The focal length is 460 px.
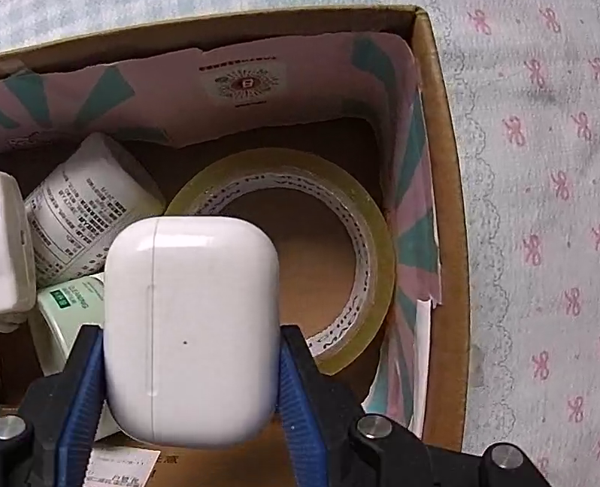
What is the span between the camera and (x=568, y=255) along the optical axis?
8.71 inches

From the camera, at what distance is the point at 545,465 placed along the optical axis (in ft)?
0.70

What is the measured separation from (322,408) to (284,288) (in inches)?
4.98

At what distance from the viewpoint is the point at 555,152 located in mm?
222

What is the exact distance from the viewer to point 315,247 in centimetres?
21.6

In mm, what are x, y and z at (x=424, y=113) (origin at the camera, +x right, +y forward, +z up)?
(37, 127, 36)

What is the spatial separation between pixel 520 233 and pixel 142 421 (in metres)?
0.20

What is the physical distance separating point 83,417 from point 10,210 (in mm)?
105

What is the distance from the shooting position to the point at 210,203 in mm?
186

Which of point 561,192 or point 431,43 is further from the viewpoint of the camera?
point 561,192

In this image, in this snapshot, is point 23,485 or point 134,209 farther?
point 134,209

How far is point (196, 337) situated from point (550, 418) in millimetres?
216

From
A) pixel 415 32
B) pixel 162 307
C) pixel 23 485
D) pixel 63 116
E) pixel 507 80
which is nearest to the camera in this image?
pixel 23 485

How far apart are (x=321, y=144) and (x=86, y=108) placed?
0.11m

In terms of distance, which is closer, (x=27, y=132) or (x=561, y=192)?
(x=27, y=132)

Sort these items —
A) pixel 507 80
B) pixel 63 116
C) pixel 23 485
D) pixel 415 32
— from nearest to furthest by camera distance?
pixel 23 485 → pixel 415 32 → pixel 63 116 → pixel 507 80

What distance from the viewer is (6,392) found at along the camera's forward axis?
0.21 meters

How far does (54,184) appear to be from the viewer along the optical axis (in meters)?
0.17

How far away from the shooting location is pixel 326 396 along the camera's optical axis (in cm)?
9.6

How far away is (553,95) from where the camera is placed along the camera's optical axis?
22.1 centimetres

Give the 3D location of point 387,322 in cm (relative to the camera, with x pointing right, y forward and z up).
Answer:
(3.9, 19.9, -3.4)

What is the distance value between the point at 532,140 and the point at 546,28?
0.07m

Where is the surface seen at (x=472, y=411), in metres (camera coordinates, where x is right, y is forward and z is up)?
(0.094, 0.219, -0.086)
